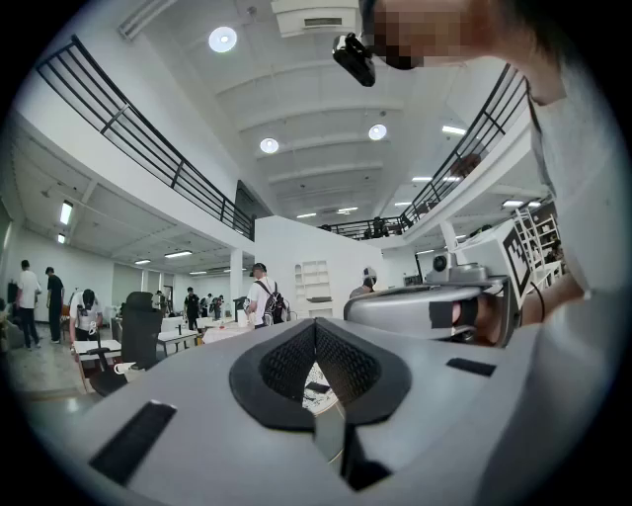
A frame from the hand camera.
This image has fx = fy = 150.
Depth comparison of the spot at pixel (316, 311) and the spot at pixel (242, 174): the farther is the spot at pixel (242, 174).
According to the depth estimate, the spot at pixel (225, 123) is ten feet from the camera.
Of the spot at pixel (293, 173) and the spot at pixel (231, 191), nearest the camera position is the spot at pixel (231, 191).
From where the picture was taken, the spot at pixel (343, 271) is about thirteen feet away.
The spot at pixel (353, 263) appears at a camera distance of thirteen feet.
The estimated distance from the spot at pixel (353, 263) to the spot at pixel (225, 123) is eighteen feet.
